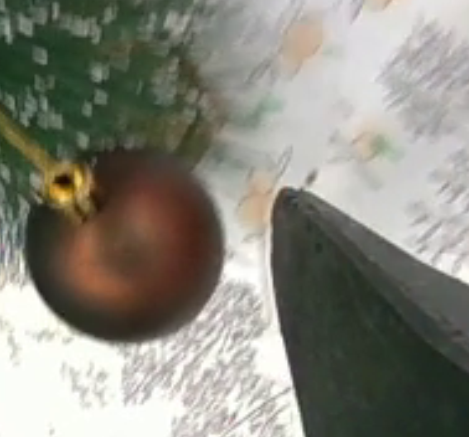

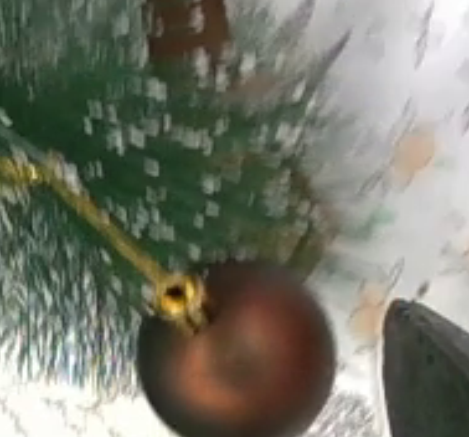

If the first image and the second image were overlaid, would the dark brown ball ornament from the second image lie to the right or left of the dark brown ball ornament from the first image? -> right
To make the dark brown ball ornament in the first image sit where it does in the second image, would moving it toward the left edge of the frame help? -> no
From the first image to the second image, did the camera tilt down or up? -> up
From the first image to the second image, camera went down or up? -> up
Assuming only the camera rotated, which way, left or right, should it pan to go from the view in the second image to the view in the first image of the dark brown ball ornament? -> right
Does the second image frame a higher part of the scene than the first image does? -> yes
